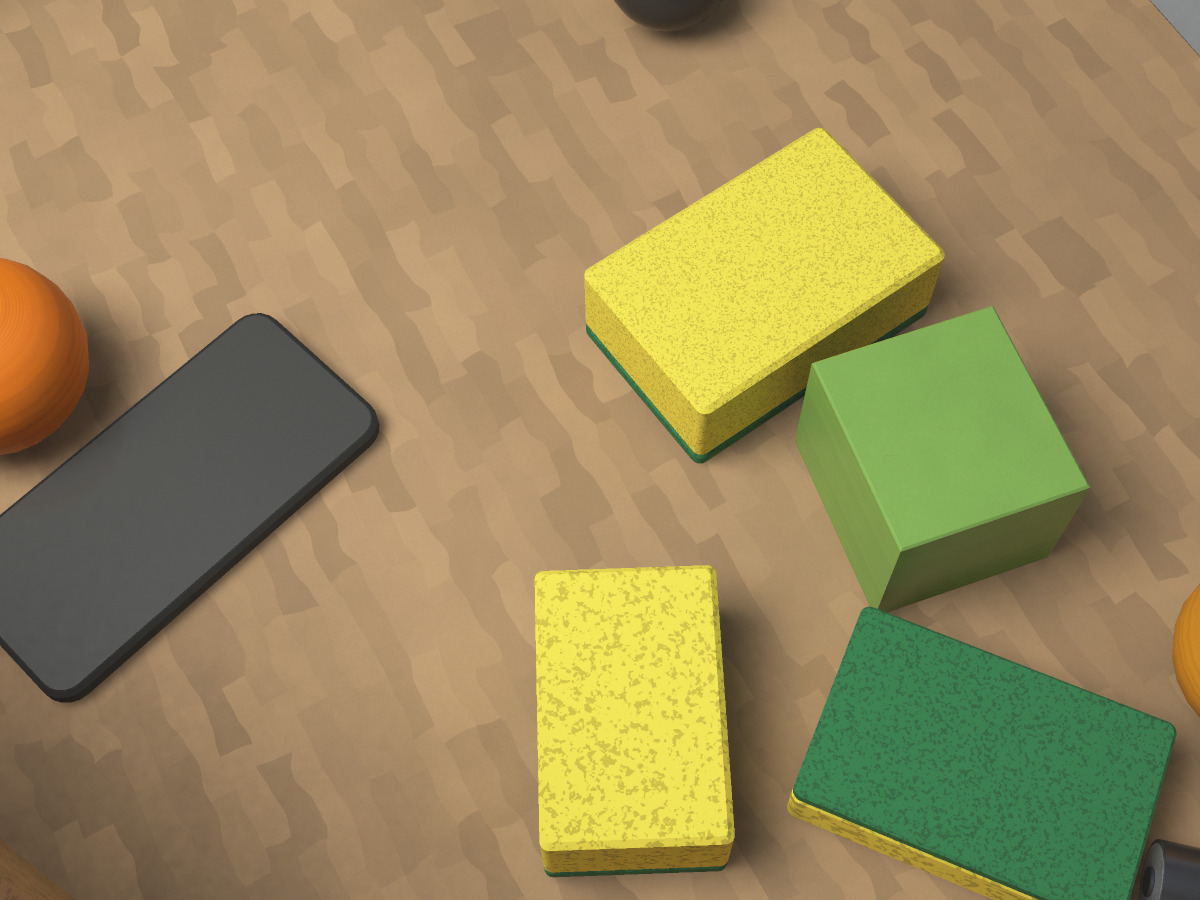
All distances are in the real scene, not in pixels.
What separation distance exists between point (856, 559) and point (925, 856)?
0.100 metres

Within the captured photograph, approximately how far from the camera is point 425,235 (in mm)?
612

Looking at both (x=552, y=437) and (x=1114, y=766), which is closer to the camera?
(x=1114, y=766)

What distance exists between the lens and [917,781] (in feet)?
1.619

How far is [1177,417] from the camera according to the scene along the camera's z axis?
0.576m

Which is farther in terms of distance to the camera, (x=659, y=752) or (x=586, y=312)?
(x=586, y=312)

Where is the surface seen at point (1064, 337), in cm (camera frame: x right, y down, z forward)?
(16.6, -4.0, 59.1)

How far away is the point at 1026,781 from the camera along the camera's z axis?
1.619ft

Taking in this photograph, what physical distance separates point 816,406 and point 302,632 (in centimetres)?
18.4

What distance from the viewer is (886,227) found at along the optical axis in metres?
0.565

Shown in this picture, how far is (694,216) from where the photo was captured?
567 mm

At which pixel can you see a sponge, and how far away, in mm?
(631,722), 489 mm

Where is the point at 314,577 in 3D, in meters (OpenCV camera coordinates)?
(-0.095, 0.043, 0.552)

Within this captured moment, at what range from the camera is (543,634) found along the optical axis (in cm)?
50.2

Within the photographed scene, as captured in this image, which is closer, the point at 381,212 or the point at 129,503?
the point at 129,503

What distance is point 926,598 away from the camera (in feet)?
1.791

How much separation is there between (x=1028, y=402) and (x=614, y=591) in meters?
0.142

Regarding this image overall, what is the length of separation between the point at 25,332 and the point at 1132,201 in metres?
0.396
